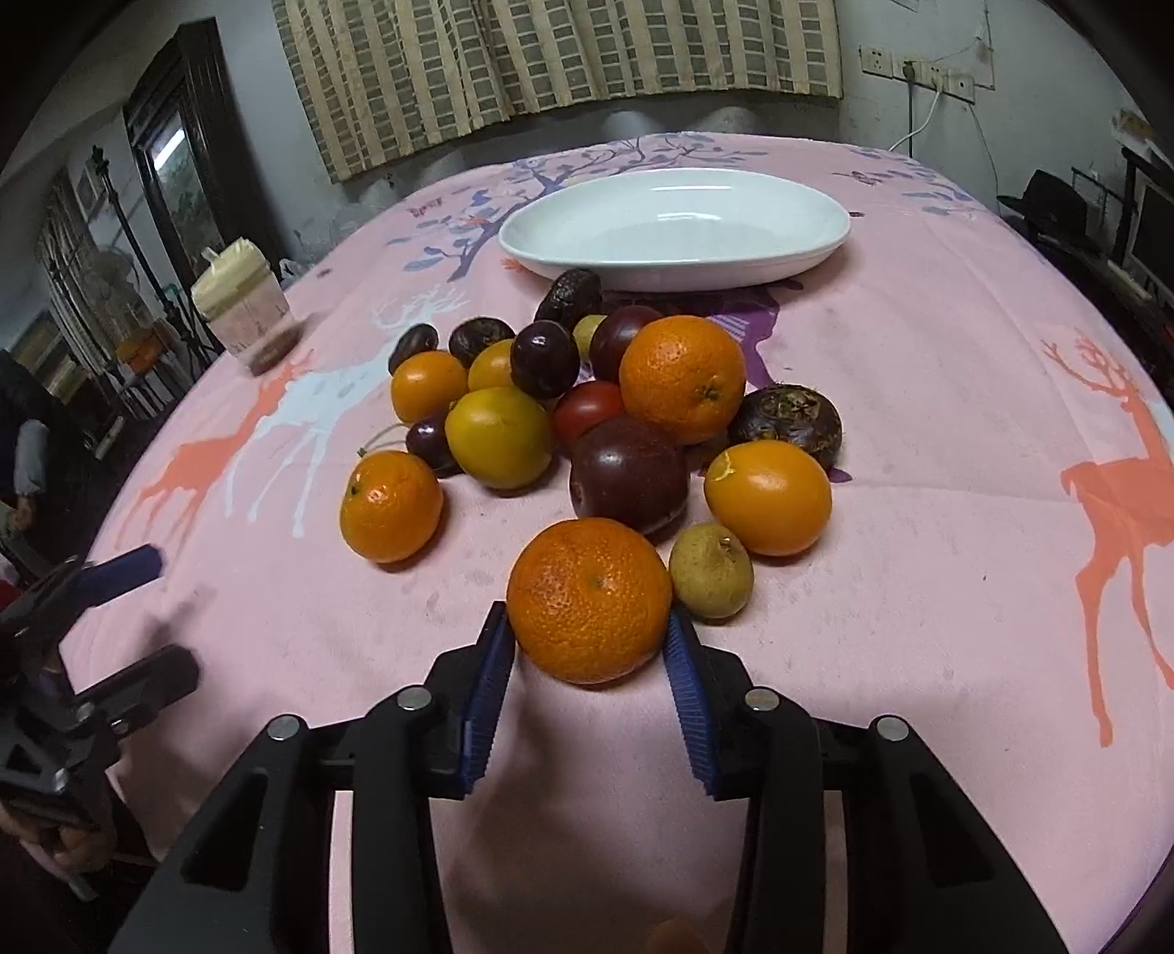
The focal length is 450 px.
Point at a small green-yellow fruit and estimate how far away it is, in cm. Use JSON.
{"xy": [709, 571], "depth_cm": 11.3}
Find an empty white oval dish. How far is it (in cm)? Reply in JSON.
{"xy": [676, 227], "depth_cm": 30.2}
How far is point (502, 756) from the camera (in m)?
0.108
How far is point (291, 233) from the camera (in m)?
1.191
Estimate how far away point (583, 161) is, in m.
0.529
